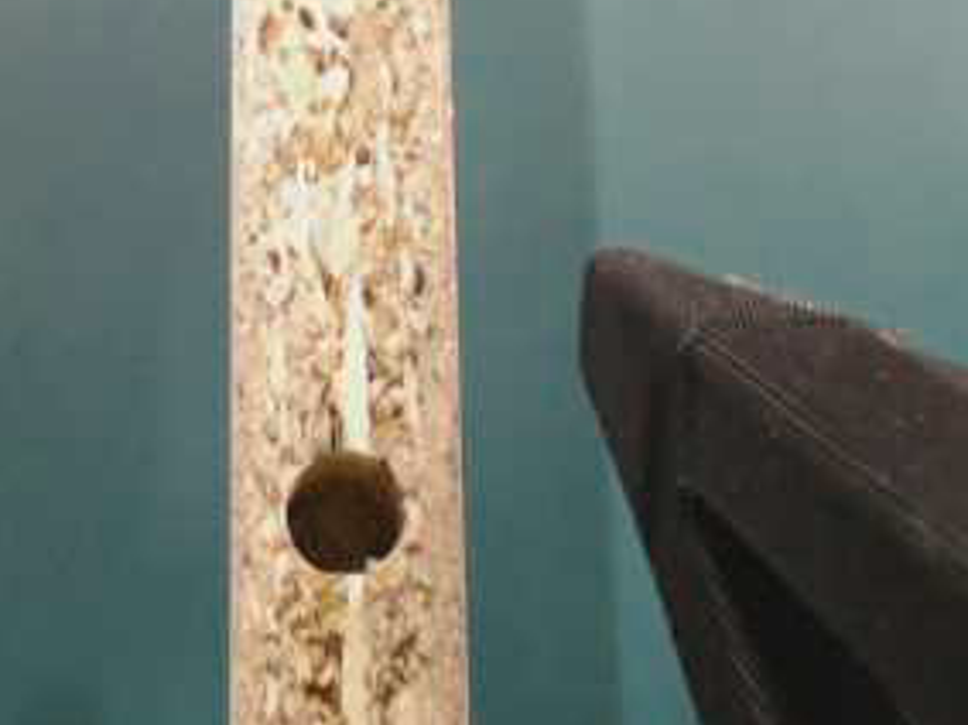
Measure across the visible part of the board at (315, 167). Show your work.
True size ≈ 1.5 cm
Opposite edges: (230, 167), (453, 167)
Apparent size = 453 - 230 = 223 px
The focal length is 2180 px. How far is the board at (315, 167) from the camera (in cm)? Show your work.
Depth = focal length × true size / apparent size = 2180 × 1.5 / 223 = 14.7 cm
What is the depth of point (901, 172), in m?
0.20
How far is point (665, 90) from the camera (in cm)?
19.9
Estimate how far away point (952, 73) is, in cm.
19.9
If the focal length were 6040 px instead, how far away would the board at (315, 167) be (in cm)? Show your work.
Depth = focal length × true size / apparent size = 6040 × 1.5 / 223 = 40.6 cm
